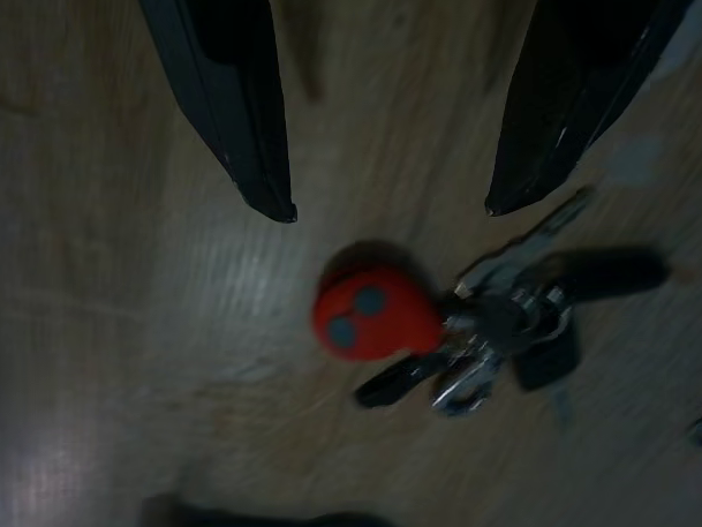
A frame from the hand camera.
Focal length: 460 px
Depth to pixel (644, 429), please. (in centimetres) 24.0 centimetres
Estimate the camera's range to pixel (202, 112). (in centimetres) 7.0 centimetres
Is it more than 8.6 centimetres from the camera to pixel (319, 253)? Yes
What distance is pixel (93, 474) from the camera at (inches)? 8.9 inches
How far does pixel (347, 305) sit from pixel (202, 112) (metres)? 0.103 metres
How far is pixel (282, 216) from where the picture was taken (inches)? 4.1 inches
